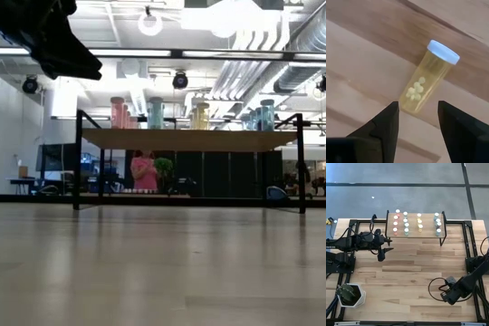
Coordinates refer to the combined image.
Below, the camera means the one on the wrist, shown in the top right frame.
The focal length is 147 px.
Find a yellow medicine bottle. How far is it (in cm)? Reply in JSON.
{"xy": [429, 77], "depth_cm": 14.1}
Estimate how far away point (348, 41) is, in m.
0.132
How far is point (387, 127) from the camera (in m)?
0.068
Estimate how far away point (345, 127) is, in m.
0.173
